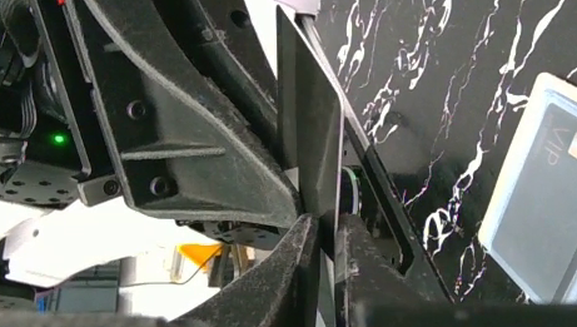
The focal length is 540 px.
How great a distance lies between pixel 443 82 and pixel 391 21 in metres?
0.112

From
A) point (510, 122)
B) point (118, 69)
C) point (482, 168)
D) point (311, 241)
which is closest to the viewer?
point (311, 241)

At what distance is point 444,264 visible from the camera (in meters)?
0.348

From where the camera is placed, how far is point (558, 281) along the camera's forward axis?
0.780 feet

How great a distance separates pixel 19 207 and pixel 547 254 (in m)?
0.336

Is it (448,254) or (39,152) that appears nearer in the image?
(39,152)

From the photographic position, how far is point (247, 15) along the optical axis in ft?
0.677

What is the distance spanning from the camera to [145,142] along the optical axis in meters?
0.207

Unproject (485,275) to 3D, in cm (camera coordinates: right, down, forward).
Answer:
(11.5, 6.5, 30.6)

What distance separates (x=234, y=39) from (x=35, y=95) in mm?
149

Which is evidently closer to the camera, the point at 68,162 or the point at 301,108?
the point at 301,108

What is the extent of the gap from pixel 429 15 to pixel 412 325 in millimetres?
392

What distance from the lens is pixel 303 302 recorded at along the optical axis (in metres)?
0.113

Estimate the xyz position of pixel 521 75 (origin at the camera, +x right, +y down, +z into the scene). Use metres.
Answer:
(0.130, -0.049, 0.289)

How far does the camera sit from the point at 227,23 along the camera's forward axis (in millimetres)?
199

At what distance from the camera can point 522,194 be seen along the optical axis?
0.868 ft

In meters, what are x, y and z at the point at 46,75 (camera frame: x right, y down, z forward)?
(-0.112, -0.041, 0.269)

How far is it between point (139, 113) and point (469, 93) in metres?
0.215

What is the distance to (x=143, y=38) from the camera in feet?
0.610

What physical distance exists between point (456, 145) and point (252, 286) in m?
0.279

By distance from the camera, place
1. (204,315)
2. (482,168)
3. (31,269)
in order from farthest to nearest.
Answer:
(31,269) > (482,168) > (204,315)

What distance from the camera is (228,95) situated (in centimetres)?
19.1

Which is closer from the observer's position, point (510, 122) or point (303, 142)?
point (303, 142)
